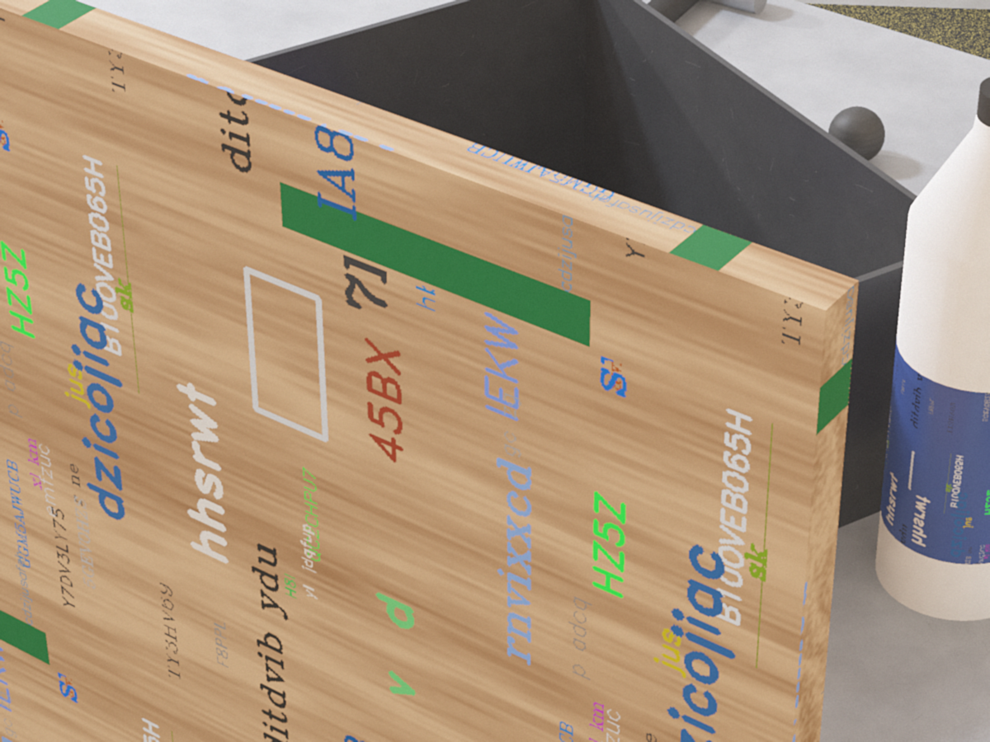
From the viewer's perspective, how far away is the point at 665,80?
176.4 centimetres

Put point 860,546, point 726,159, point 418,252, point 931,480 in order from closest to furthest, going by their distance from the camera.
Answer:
1. point 418,252
2. point 931,480
3. point 860,546
4. point 726,159

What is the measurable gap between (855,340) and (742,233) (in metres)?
0.234

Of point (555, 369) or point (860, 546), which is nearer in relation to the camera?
point (555, 369)

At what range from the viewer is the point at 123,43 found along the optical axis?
964 mm

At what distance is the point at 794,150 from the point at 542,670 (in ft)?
2.405

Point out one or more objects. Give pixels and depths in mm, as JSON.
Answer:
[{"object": "ball", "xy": [859, 130], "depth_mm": 1904}]

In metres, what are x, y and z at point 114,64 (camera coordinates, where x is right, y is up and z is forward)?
(-0.133, 0.107, 0.964)

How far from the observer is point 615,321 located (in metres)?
0.879

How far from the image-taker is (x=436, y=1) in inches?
84.07

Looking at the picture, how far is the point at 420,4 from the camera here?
2.131 meters

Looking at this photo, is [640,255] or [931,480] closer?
[640,255]

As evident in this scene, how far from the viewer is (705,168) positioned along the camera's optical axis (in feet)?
5.754

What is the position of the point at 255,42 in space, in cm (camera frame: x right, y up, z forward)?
(-18.1, 24.8, 208.2)

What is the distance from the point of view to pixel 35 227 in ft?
3.398

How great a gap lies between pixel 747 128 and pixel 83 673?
683 millimetres

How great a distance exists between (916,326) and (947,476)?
89mm

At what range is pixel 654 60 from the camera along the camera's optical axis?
176.8 centimetres
